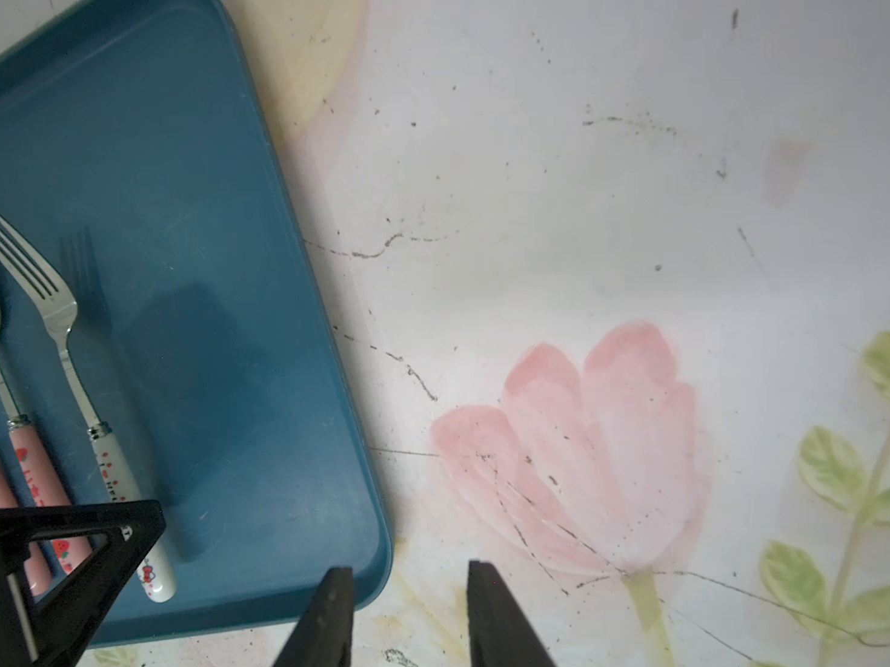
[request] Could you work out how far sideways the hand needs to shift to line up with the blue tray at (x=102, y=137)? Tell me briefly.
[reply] Approximately 0.141 m to the left.
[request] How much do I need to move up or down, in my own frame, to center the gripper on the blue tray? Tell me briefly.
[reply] 0.089 m up in the wrist view.
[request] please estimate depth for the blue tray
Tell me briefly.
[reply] Approximately 0.187 m.
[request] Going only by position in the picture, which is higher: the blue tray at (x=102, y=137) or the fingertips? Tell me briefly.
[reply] In the picture, the blue tray at (x=102, y=137) appears higher than the fingertips.
